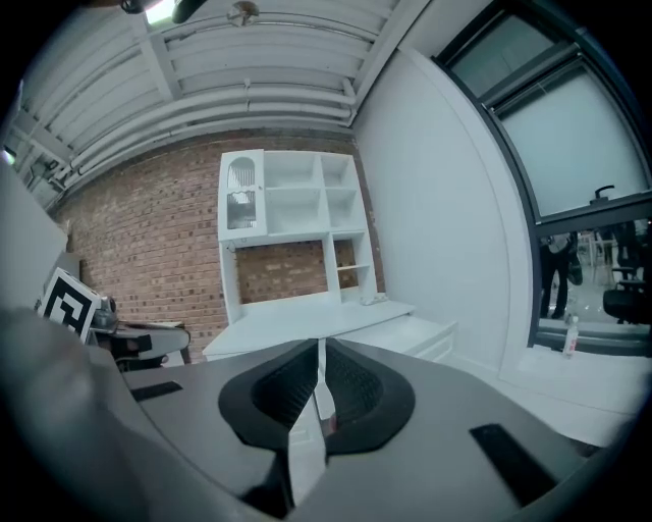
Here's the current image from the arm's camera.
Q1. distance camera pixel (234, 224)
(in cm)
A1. 83.6 cm

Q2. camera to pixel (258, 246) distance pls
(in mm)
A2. 1152 mm

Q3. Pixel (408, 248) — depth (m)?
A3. 1.061 m

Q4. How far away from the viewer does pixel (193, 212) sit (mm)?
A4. 1008 mm

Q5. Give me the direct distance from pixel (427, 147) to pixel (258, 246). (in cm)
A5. 138.7 cm

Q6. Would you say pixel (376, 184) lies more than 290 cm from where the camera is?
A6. no

